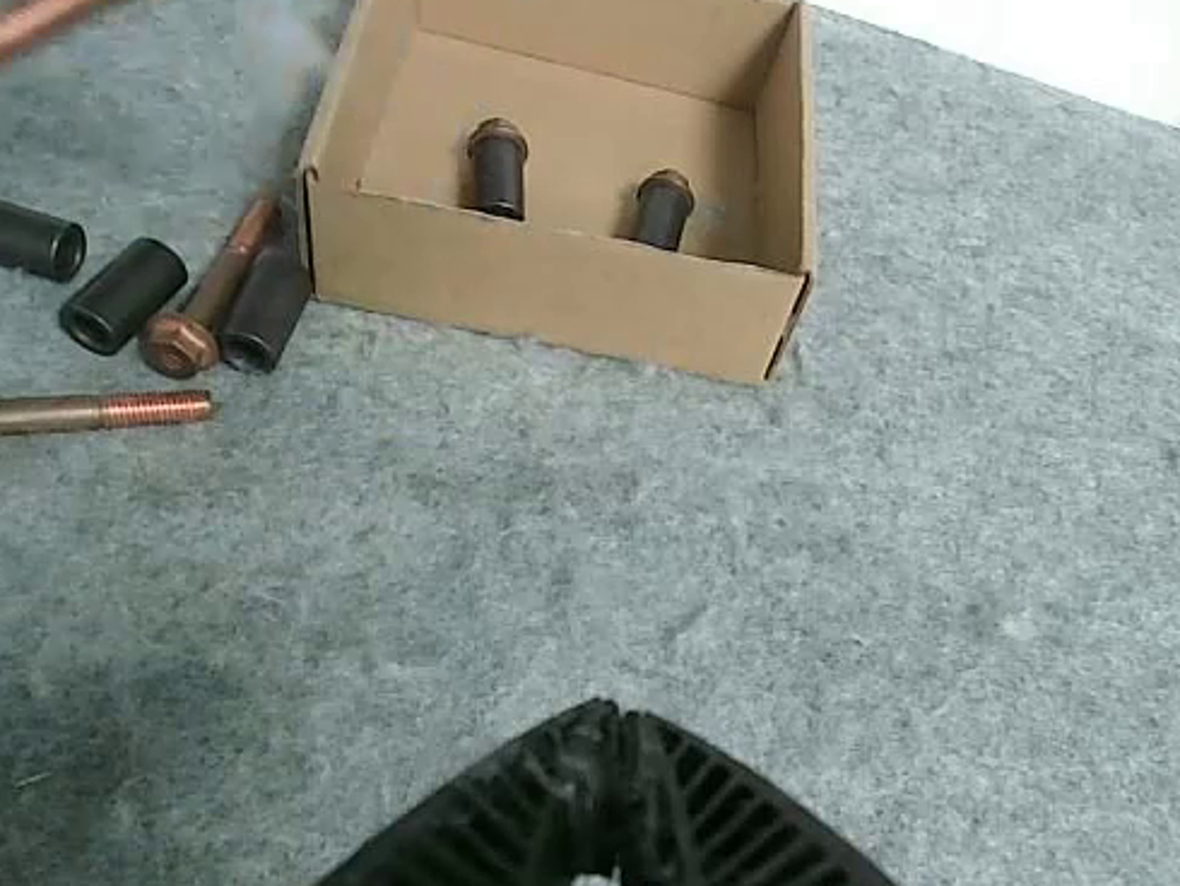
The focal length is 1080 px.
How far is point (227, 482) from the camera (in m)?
0.297
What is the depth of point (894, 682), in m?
0.313
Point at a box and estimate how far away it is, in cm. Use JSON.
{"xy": [547, 282], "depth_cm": 33.0}
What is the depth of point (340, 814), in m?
0.257
